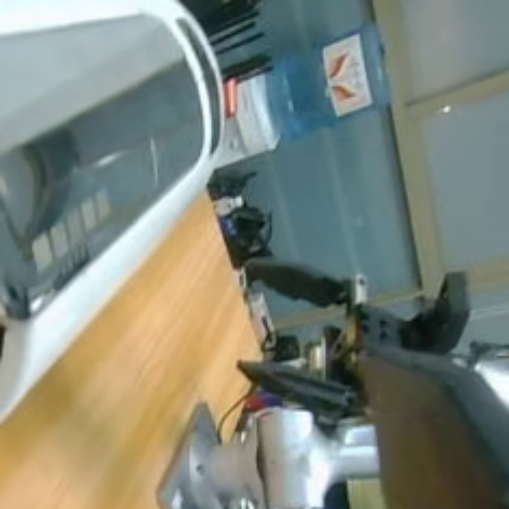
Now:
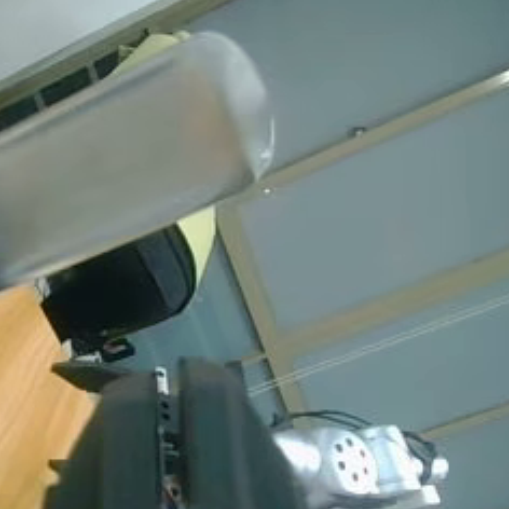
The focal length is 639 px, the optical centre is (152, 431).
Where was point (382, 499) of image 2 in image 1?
out of view
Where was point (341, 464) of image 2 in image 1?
out of view
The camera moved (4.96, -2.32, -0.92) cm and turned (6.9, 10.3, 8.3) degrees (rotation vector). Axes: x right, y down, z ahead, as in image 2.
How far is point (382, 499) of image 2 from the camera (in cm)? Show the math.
In image 1: out of view, so can't triangulate
Depth by eye ≈ 54.1 cm
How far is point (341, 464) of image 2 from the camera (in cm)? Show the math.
In image 1: out of view, so can't triangulate
Depth by eye ≈ 51.4 cm
